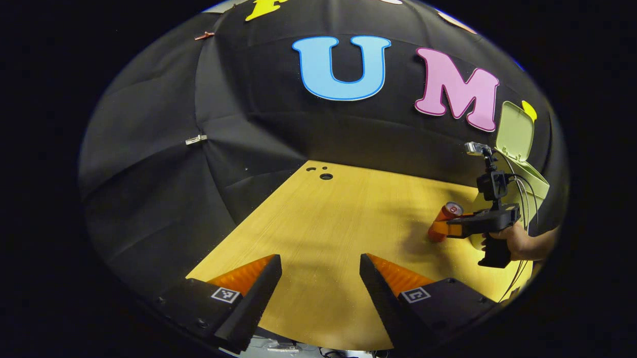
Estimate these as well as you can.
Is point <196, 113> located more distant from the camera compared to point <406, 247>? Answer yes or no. yes
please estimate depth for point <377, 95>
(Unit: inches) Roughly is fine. 18 inches
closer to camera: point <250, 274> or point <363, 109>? point <250, 274>
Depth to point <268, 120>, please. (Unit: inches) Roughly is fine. 25 inches
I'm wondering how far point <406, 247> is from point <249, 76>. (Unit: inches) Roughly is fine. 34 inches
